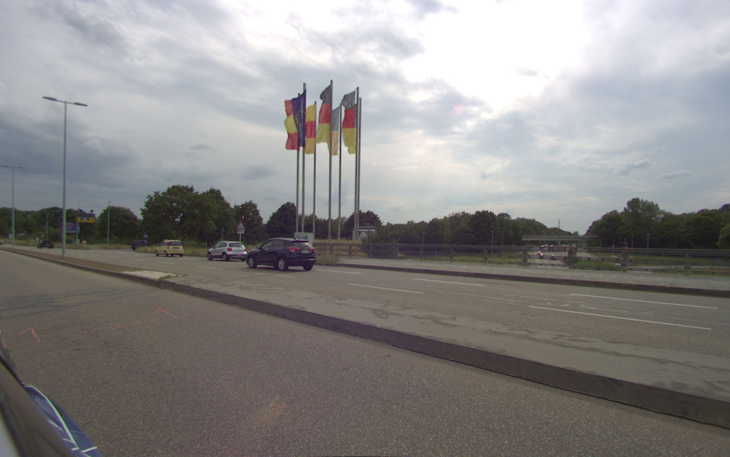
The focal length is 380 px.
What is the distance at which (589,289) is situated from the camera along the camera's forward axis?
469 inches

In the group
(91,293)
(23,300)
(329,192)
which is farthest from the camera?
(329,192)

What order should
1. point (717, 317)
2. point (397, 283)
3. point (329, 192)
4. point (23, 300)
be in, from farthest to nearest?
point (329, 192) → point (397, 283) → point (23, 300) → point (717, 317)

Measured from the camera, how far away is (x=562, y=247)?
18791mm

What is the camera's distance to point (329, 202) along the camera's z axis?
44.6 meters

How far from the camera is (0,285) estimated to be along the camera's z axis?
10466 mm

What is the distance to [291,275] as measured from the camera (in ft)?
44.8

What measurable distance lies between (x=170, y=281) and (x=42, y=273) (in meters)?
7.60

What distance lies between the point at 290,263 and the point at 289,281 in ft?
20.8

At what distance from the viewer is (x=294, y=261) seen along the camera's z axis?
1740 cm

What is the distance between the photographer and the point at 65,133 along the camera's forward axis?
25106 millimetres

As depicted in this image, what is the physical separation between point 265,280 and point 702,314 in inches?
411

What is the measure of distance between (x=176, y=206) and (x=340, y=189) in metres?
36.4

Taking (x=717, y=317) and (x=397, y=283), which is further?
(x=397, y=283)

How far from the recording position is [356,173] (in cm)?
4666

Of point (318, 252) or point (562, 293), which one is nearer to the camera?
point (562, 293)

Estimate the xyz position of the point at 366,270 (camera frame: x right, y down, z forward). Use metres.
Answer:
(0.33, 2.00, 18.16)

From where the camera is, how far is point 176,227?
79.4 m

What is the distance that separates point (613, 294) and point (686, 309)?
247cm

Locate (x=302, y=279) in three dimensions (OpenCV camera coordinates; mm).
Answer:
(-1816, 1628, 12115)

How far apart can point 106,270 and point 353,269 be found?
33.9 ft

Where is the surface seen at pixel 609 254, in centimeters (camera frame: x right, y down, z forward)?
(1144, 123, 1735)

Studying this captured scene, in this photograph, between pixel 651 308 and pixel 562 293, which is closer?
pixel 651 308
